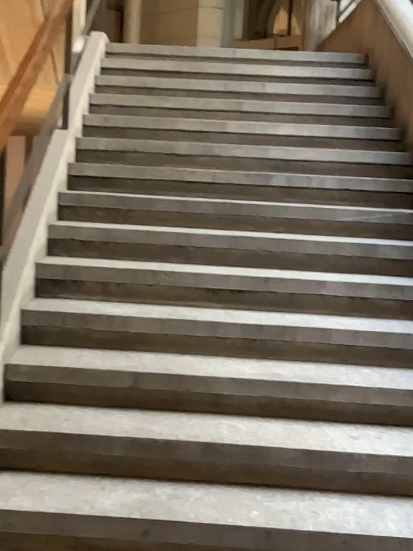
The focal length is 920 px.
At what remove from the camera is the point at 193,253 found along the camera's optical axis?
14.1ft

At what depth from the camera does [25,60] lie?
3.84m

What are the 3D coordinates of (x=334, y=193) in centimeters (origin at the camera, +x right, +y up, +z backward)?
(67, 43, -485)

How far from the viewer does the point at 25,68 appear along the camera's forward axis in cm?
382

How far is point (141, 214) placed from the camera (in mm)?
4569

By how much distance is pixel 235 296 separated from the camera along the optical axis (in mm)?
4050

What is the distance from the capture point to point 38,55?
152 inches

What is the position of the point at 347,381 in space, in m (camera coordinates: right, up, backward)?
(0.54, -0.41, -3.63)

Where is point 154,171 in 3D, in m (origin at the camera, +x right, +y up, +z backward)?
(-0.28, 0.56, -4.95)

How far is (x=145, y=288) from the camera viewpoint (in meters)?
4.06

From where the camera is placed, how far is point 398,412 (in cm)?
348

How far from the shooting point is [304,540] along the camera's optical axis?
283 cm

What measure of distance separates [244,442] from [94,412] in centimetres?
56
